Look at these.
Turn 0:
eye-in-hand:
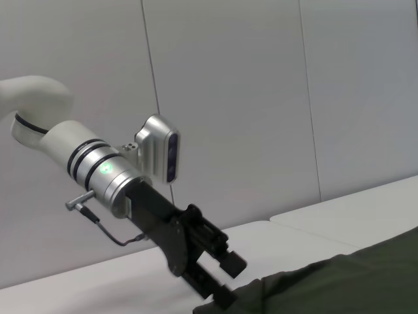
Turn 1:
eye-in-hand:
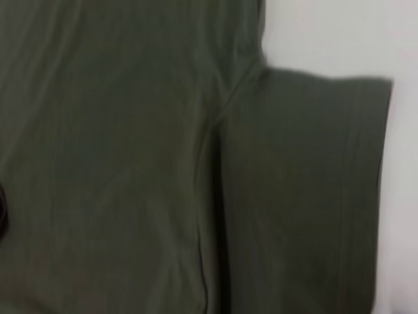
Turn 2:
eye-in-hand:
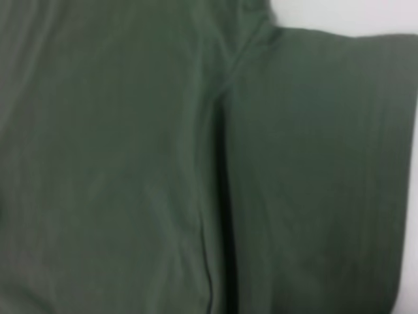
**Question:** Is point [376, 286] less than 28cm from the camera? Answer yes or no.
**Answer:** yes

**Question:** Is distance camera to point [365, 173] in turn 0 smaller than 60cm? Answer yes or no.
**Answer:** no

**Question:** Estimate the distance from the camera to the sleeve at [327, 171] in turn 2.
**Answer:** 21.2cm

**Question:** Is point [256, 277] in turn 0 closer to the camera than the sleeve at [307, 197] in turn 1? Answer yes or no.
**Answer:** no

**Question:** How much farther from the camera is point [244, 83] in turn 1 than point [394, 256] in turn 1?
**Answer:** 7.0cm

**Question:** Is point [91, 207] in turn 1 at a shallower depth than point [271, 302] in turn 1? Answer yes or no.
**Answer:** no

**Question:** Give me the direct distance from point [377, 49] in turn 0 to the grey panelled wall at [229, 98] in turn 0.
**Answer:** 45.3cm

